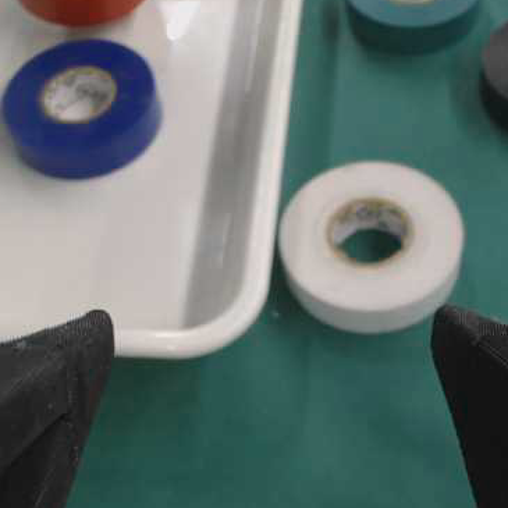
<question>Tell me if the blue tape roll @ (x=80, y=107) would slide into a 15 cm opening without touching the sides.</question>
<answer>yep</answer>
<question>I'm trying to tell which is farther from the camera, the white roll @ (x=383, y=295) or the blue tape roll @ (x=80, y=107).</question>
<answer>the blue tape roll</answer>
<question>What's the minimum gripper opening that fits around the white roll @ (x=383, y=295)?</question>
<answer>7.5 cm</answer>
